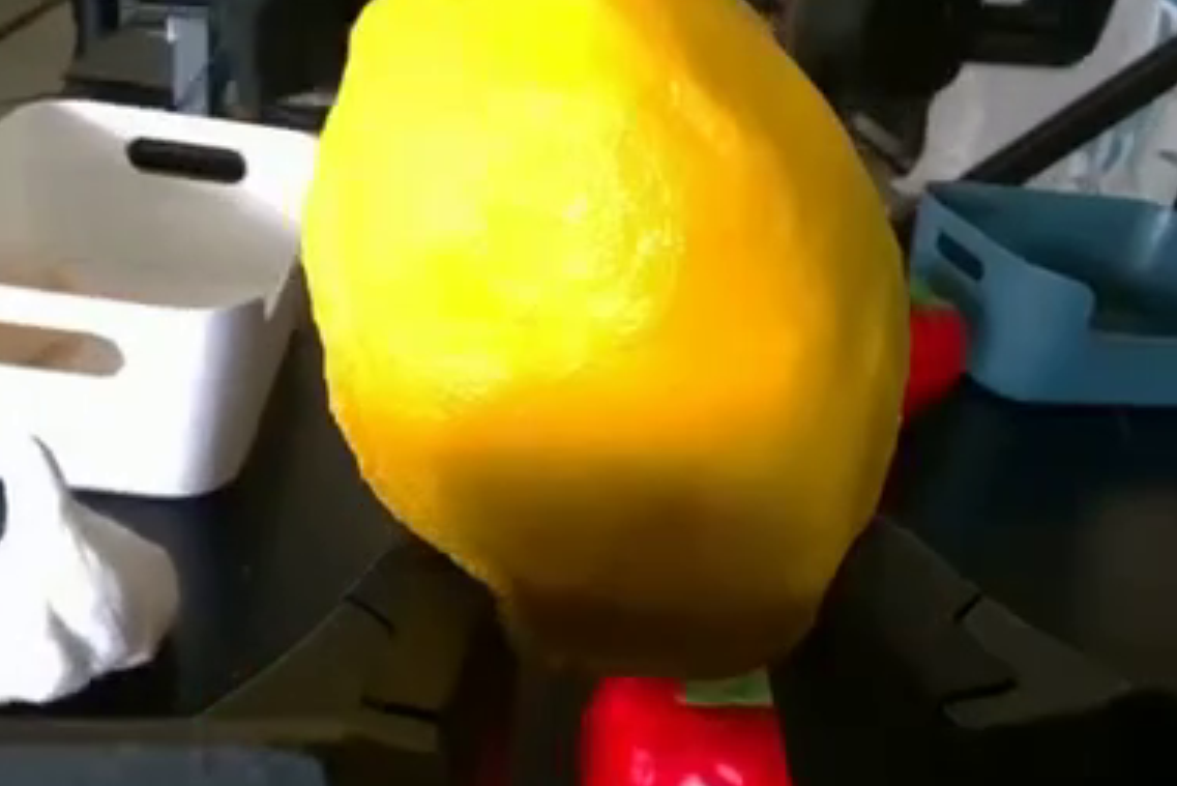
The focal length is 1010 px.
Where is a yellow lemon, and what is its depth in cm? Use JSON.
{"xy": [604, 262], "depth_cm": 6.6}
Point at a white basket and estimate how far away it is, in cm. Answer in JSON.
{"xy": [113, 340], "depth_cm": 32.9}
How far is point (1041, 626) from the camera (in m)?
0.380
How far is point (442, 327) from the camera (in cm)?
7.0
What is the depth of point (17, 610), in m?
0.264
